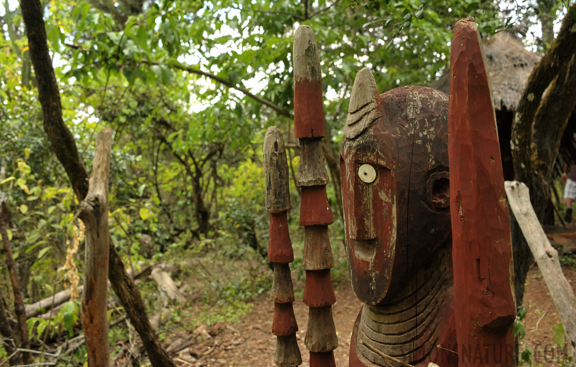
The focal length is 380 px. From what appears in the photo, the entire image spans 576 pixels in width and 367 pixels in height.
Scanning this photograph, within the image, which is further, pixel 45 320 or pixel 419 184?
pixel 45 320

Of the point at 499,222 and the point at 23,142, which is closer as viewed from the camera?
the point at 499,222

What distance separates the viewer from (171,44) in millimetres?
3475

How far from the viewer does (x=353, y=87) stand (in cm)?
132

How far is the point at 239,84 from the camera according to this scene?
399 cm

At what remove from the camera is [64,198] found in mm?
3588

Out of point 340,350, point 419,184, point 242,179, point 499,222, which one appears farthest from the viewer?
point 242,179

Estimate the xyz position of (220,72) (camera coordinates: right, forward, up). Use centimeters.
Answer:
(-70, 397, 115)

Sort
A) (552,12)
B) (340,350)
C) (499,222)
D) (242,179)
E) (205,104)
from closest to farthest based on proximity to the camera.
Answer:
(499,222) < (552,12) < (340,350) < (205,104) < (242,179)

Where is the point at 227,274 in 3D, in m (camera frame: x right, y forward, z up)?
(-0.99, 6.25, -1.48)

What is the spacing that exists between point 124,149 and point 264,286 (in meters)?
2.88

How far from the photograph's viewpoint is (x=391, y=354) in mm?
1292

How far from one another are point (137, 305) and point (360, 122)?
2.33 meters

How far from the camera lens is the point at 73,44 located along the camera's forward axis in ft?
10.8

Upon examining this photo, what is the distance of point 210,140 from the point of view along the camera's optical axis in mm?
4469

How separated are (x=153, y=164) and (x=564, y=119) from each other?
738 cm

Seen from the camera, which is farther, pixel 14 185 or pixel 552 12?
pixel 14 185

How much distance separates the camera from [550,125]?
2.46m

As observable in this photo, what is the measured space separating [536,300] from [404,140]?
14.4 feet

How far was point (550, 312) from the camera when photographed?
4152 mm

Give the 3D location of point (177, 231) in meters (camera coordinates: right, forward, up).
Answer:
(-2.31, 7.96, -1.00)

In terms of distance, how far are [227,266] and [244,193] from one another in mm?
1321

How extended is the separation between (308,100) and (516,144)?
5.62 ft
